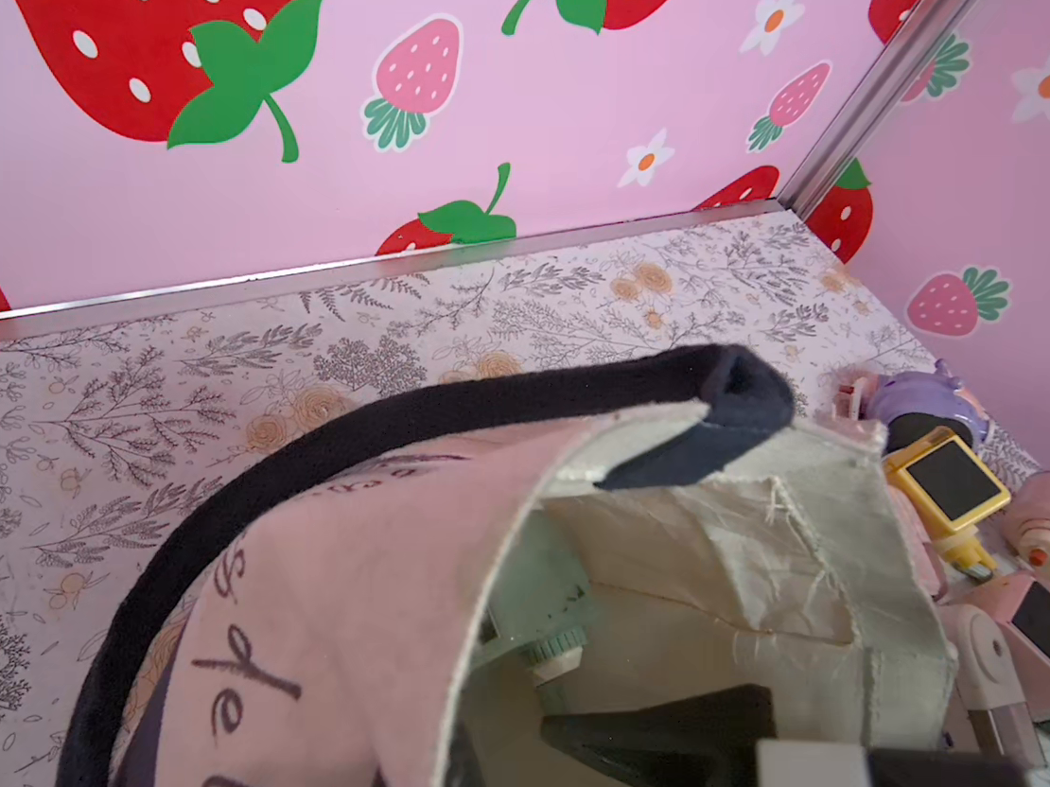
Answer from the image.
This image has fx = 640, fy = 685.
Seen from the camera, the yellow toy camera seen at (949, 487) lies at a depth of 42 centimetres.
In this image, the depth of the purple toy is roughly 48 centimetres.
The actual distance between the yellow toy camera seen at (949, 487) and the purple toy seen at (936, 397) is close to 9 centimetres.
